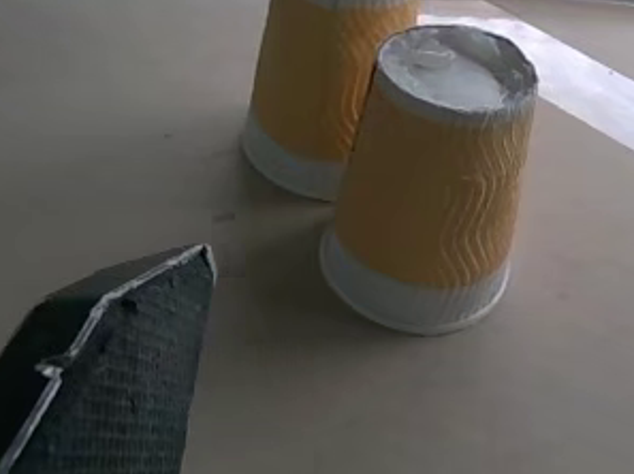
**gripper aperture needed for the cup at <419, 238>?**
about 5.4 cm

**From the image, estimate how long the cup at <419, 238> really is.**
about 10.0 cm

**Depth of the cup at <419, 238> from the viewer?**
about 26.2 cm

